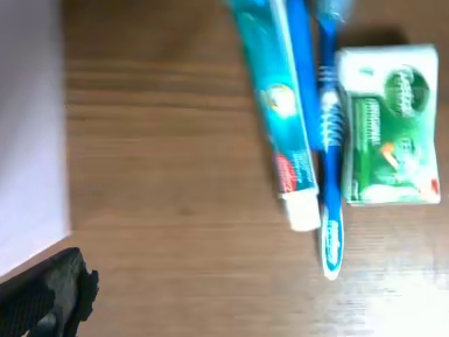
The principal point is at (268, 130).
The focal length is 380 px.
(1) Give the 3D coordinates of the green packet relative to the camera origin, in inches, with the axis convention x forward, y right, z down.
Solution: (8.2, 2.6, -1.2)
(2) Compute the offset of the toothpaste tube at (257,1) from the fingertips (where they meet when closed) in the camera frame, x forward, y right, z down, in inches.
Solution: (5.2, -0.3, -4.4)
